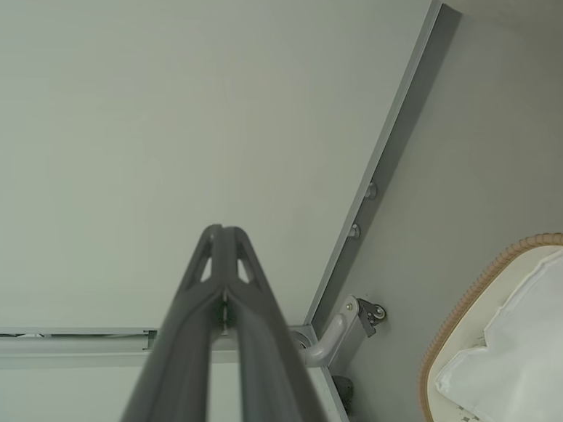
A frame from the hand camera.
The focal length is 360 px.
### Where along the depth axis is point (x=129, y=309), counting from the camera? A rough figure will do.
I'd say 80cm.

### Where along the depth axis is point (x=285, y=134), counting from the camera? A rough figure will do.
I'd say 67cm.

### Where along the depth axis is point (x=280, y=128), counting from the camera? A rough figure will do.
I'd say 66cm.

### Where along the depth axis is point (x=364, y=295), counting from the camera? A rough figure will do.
I'd say 88cm.

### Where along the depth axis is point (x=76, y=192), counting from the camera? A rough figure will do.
I'd say 60cm.

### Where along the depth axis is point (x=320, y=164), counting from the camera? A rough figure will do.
I'd say 73cm.

